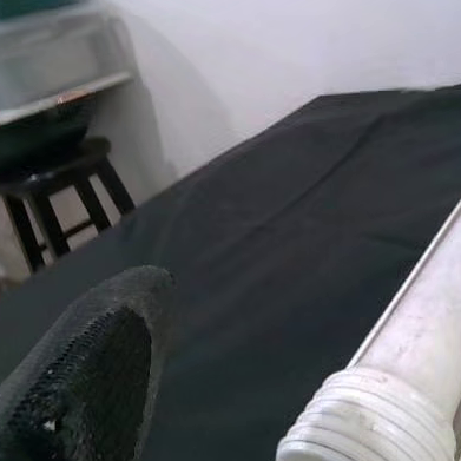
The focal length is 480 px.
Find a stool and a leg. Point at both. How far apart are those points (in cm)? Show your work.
Stool: pixel (28, 184), depth ~ 91.5 cm
Leg: pixel (15, 208), depth ~ 100.1 cm
Difference across the image ~ 8.7 cm
Depth difference = 100.1 - 91.5 = 8.6 cm
Straight-line distance = sqrt(difference across the image**2 + depth difference**2) = sqrt(8.7**2 + 8.6**2) = 12.2 cm
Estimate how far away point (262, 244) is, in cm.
40.4
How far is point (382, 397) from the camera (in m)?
0.147
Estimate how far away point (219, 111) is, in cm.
92.9
